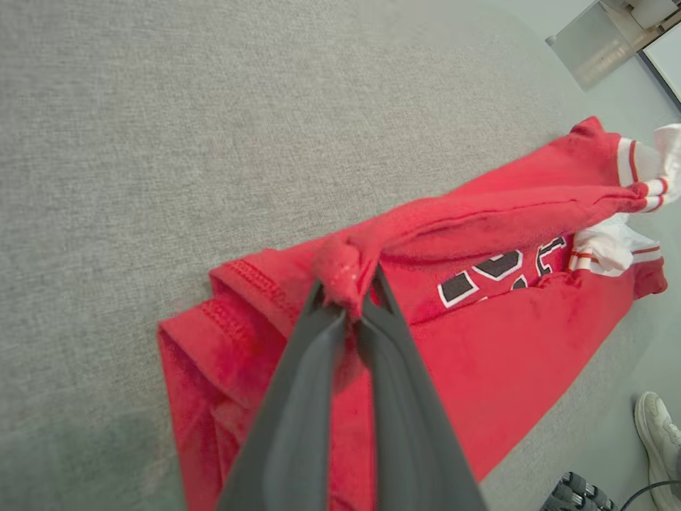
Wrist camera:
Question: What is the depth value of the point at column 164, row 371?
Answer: Somewhere near 11.7 centimeters.

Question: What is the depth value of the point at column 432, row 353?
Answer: Somewhere near 17.5 centimeters.

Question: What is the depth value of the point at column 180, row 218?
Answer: Somewhere near 13.6 centimeters.

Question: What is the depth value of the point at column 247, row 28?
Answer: Somewhere near 19.2 centimeters.

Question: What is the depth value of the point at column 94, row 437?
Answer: Somewhere near 10.3 centimeters.

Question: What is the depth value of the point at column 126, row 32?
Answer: Somewhere near 15.4 centimeters.

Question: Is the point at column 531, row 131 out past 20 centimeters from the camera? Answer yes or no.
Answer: yes

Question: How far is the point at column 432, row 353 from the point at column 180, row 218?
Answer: I get 13.2 centimeters.

